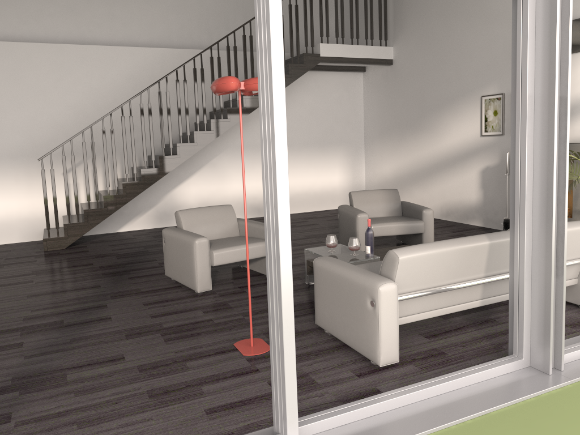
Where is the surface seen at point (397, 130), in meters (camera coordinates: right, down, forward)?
(1.96, -1.23, 9.17)

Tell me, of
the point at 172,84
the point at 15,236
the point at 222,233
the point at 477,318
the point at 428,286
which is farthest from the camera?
the point at 172,84

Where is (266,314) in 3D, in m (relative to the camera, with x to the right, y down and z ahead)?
(-0.19, 0.94, 4.05)

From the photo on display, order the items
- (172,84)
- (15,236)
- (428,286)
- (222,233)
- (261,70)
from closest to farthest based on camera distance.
(261,70) → (428,286) → (222,233) → (15,236) → (172,84)

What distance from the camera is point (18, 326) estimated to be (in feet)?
13.1

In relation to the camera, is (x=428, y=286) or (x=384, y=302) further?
(x=428, y=286)

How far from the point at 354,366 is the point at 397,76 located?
22.8 feet

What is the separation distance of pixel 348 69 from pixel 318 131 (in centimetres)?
134

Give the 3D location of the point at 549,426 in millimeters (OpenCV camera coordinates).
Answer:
(1224, 1078, 2365)

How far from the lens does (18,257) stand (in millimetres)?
6616

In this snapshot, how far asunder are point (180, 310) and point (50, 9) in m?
6.69

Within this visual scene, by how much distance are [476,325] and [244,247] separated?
217 centimetres

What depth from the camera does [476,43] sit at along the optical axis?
24.0ft

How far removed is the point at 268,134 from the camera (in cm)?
211

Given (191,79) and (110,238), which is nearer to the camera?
(110,238)

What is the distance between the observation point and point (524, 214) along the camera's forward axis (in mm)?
2817

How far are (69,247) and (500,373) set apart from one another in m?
6.14

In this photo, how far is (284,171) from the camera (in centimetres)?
208

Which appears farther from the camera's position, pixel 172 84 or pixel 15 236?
pixel 172 84

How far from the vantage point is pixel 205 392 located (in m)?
2.82

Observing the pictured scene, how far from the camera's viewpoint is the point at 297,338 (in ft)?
11.6

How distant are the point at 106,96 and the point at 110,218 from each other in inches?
77.4

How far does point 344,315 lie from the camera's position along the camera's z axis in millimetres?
3284
